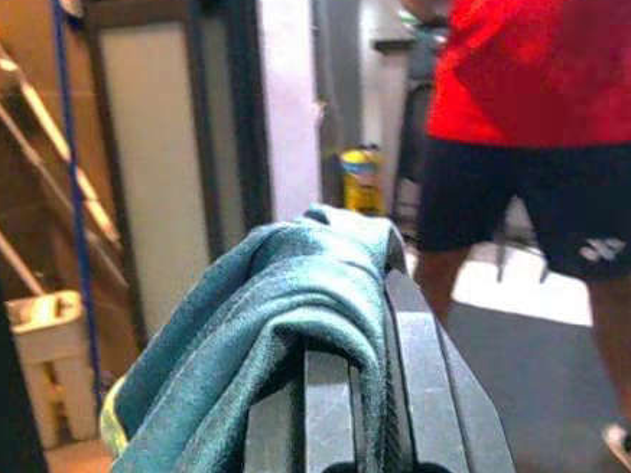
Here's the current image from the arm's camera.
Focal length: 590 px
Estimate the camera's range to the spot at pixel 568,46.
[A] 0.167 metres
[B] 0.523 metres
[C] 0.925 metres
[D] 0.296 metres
[C] 0.925 metres

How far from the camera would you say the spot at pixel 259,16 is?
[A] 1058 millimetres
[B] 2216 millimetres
[A] 1058 millimetres

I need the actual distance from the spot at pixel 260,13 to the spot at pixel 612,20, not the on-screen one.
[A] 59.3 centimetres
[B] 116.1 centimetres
[A] 59.3 centimetres

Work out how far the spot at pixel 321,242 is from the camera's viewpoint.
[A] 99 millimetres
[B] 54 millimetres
[A] 99 millimetres

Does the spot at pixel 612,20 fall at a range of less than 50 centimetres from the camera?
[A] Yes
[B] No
[B] No

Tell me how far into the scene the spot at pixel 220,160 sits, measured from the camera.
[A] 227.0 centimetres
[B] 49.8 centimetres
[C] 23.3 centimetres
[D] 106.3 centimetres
[D] 106.3 centimetres

